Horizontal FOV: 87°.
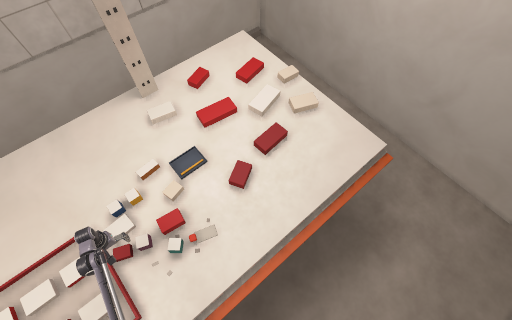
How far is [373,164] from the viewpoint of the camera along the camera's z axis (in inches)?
64.70

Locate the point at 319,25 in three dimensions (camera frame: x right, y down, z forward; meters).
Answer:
(0.622, -1.318, 2.652)

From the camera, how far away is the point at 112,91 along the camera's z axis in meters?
2.645

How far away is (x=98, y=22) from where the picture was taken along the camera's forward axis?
2108mm

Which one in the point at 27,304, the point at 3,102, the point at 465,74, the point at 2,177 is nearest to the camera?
the point at 27,304

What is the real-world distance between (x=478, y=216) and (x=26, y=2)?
375.3 centimetres

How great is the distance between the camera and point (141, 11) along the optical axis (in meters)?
2.303

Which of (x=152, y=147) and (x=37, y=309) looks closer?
(x=37, y=309)

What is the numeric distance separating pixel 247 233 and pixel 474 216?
2137mm

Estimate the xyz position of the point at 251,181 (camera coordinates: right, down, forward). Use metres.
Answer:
(-0.025, 0.121, 1.525)

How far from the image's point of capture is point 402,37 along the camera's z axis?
2092mm

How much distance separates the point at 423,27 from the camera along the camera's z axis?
193.5 cm

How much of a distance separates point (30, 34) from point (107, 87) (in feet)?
2.432

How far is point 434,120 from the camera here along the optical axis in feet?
7.493

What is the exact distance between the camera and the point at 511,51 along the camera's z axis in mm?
1632

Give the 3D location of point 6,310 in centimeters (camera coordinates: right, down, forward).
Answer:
(-108.4, 65.4, 117.6)

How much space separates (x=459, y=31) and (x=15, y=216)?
285.7 cm

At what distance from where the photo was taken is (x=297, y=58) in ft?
10.461

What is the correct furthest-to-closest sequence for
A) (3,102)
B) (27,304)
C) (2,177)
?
(3,102) → (2,177) → (27,304)

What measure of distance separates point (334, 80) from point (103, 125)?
2.276 m

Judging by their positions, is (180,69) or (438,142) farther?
(438,142)

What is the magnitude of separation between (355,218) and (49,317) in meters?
2.085

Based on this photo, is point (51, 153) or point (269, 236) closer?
point (269, 236)
